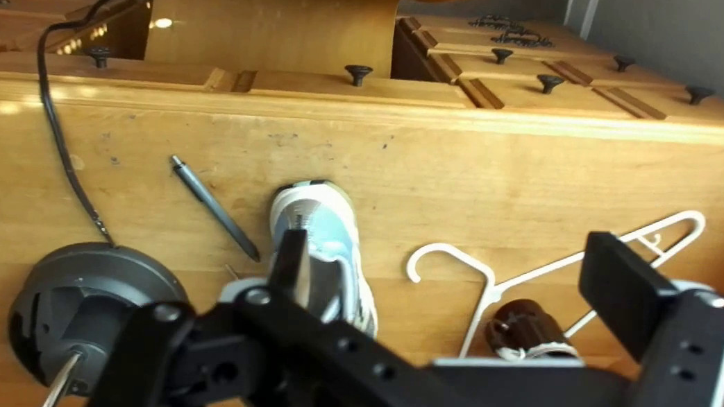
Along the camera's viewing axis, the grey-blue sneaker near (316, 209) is 45 cm out.
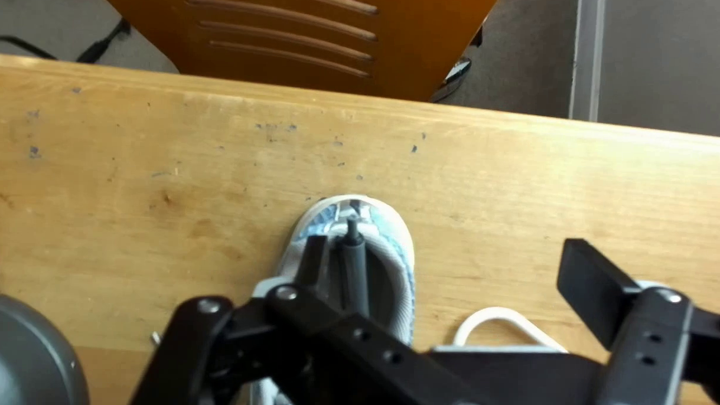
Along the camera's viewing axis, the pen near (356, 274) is 20 cm out.
